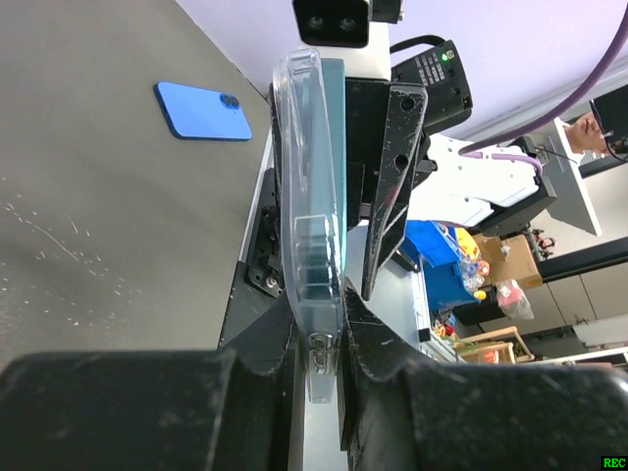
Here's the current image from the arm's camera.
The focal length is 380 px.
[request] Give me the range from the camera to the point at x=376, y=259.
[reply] around 0.211 metres
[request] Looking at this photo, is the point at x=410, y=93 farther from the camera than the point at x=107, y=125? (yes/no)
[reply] no
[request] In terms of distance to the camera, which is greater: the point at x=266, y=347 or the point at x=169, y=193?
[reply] the point at x=169, y=193
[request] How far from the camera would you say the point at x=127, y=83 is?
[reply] around 0.408 metres
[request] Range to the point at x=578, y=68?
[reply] around 0.713 metres
